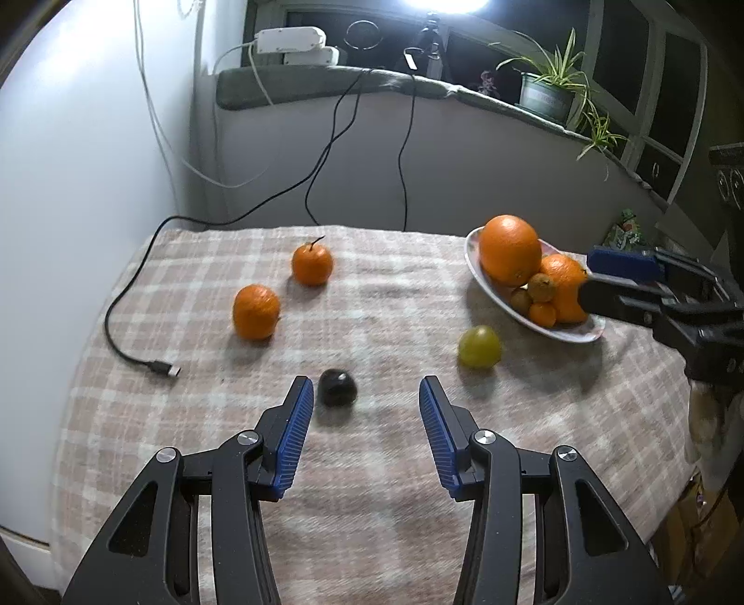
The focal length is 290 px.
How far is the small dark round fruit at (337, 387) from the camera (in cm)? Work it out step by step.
Physical size ~ 2.3 cm
Endpoints: (337, 369), (337, 406)
Size in pixels = 406 - 369 = 37 px
Distance = focal length * physical size / size in pixels = 290 * 2.3 / 37 = 18.0 cm
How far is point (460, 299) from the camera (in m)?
0.263
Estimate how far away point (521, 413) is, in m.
0.183
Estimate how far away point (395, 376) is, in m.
0.198
